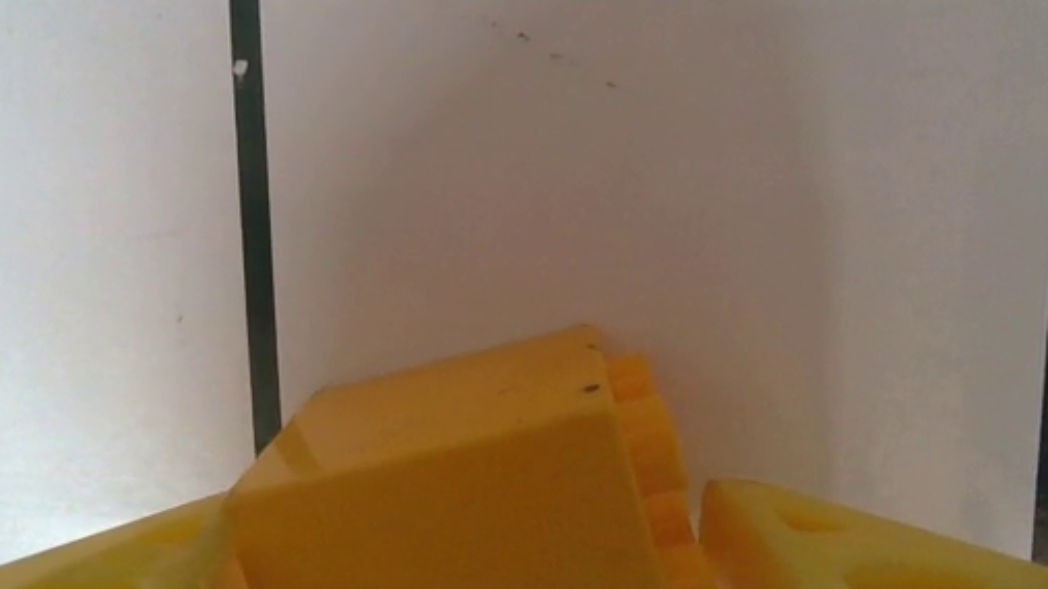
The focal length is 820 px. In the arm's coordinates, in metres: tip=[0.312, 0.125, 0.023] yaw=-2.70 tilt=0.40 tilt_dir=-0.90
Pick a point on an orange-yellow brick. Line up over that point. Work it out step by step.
Orange-yellow brick: pixel (447, 550)
Where the gripper would land: (484, 529)
Offset right in the picture ≈ -0.002 m
Offset up in the picture ≈ 0.005 m (measured in the arm's xy plane; from this camera angle, the point appears below the landing spot)
Picture right, in the arm's axes = (cos(yaw), sin(yaw)) = (cos(-2.70), sin(-2.70)) = (-0.904, -0.427)
Picture up, in the arm's axes = (-sin(yaw), cos(yaw)) = (0.427, -0.904)
Move = offset right × picture right + offset up × picture up = -0.002 × (-0.904, -0.427) + 0.005 × (0.427, -0.904) = (0.004, -0.004) m
Goal = tip + move = (0.312, 0.125) + (0.004, -0.004) = (0.316, 0.121) m
Length of the move = √(0.004² + (-0.004)²) = 0.006 m
Lined up to begin with (within 0.02 m)? 0.006 < 0.02, so yes
